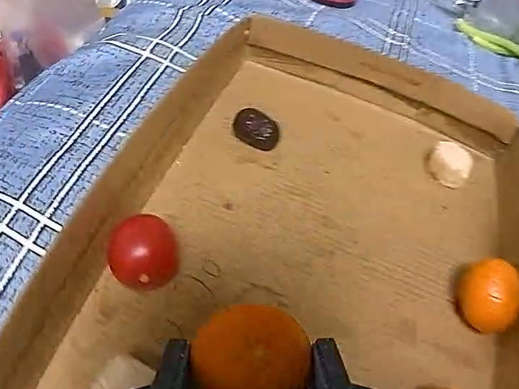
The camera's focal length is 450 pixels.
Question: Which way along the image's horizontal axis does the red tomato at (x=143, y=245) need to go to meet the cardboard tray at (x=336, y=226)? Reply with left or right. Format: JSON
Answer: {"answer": "right"}

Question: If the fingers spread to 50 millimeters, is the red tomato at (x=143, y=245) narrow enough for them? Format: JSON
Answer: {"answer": true}

